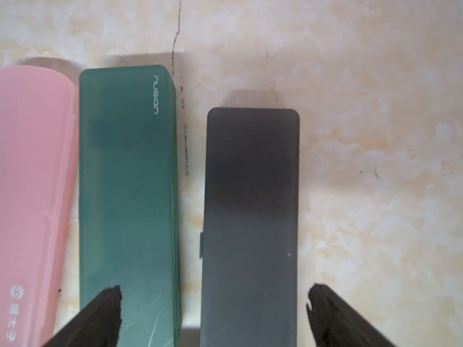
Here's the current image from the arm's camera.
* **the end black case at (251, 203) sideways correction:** right: 0.9 inches
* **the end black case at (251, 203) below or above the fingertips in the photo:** above
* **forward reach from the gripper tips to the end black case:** 3.0 inches
